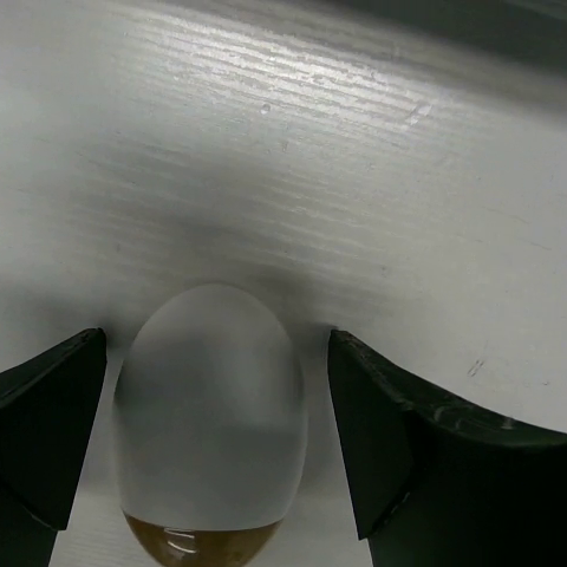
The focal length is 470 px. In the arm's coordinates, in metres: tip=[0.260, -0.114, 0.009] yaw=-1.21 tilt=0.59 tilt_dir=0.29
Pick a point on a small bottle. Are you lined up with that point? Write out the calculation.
Small bottle: pixel (210, 409)
Going straight down, the gripper lands at: (214, 340)
Offset right in the picture: about -0.001 m
Offset up in the picture: about -0.017 m
Picture right, in the arm's axes = (cos(yaw), sin(yaw)) = (cos(-1.21), sin(-1.21)) = (0.353, -0.936)
Picture up, in the arm's axes = (-sin(yaw), cos(yaw)) = (0.936, 0.353)
Move = offset right * picture right + offset up * picture up = -0.001 * (0.353, -0.936) + (-0.017) * (0.936, 0.353) = (-0.016, -0.005) m
Goal = tip + move = (0.260, -0.114) + (-0.016, -0.005) = (0.244, -0.119) m
Distance to move = sqrt((-0.016)^2 + (-0.005)^2) = 0.017 m
Lined up (within 0.02 m)? 0.017 < 0.02, so yes
